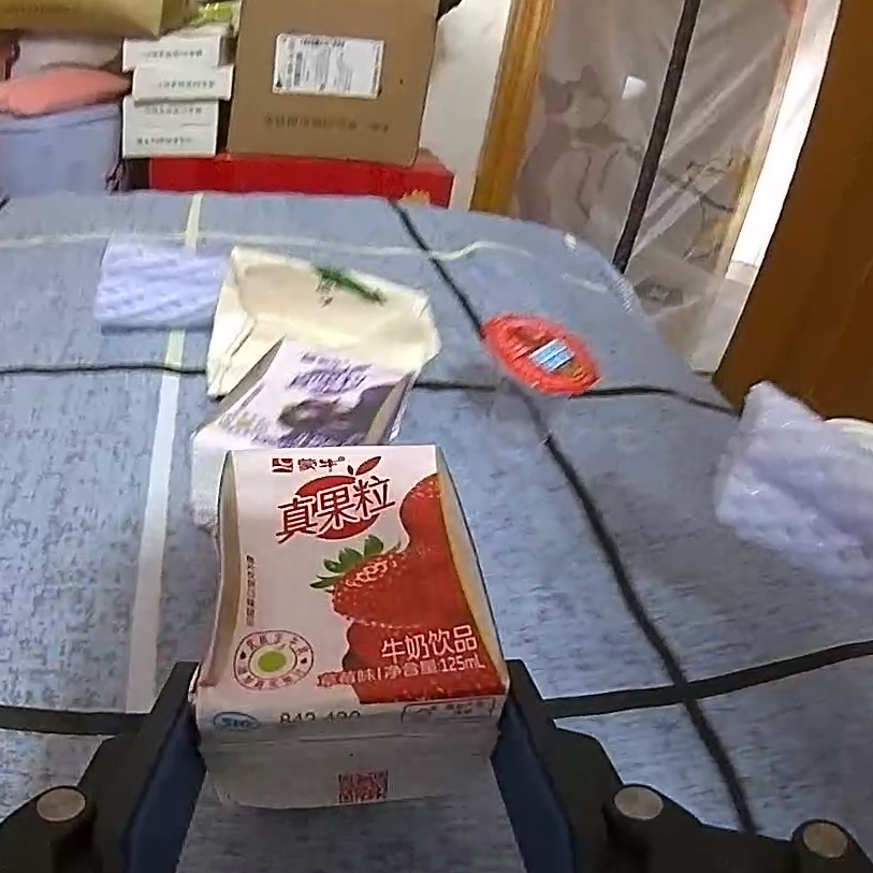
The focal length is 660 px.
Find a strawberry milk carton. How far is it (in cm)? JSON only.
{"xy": [350, 680], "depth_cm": 10.2}
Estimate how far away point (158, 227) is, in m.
0.401
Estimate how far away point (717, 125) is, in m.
1.104
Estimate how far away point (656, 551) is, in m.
0.228
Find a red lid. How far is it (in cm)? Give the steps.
Location: (541, 354)
Opposite edges: (489, 320), (590, 387)
Span in the image = √((590 - 489)² + (387 - 320)²) = 121 px
True span ≈ 4.7 cm
Depth = focal length × true span / span in the image = 660 × 4.7 / 121 = 25.6 cm
